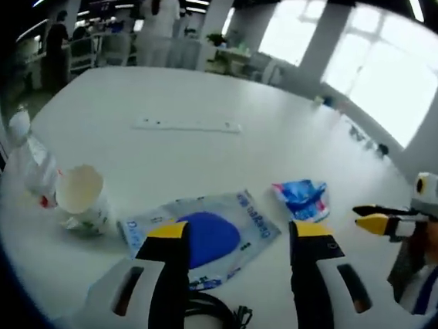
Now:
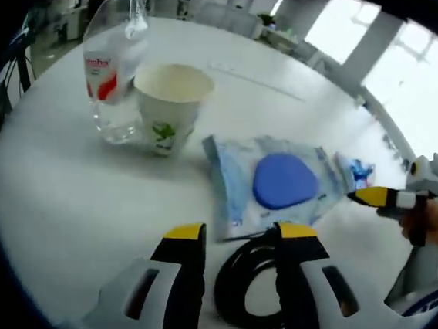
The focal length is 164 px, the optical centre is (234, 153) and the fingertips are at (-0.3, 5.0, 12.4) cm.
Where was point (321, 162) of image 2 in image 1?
[244, 208]
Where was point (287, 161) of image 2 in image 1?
[201, 220]
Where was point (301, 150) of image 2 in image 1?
[218, 202]
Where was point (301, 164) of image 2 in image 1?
[217, 219]
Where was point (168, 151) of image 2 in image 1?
[99, 232]
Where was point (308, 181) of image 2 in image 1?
[227, 234]
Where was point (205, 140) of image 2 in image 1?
[117, 224]
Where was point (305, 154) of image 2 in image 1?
[224, 205]
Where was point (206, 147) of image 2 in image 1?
[118, 230]
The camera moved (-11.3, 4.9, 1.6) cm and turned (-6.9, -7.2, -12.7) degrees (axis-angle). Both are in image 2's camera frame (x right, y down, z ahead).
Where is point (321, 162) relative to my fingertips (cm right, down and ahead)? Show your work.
In image 1: (244, 208)
Lens distortion: too large to triangulate
Depth ≈ 25.1 cm
Right of the camera ≈ 14.8 cm
Down from the camera ≈ 1.5 cm
From the fingertips = (right, down, depth) - fingertips = (14.8, 1.5, 25.1) - (-0.3, 5.0, 12.4) = (15.1, -3.5, 12.7) cm
Would closing now pinch that exact spot? no
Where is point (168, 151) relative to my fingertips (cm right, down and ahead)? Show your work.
In image 1: (99, 232)
Lens distortion: too large to triangulate
Depth ≈ 16.4 cm
Right of the camera ≈ -7.0 cm
Down from the camera ≈ -0.2 cm
From the fingertips = (right, down, depth) - fingertips = (-7.0, -0.2, 16.4) - (-0.3, 5.0, 12.4) = (-6.7, -5.2, 4.0) cm
Would closing now pinch that exact spot? no
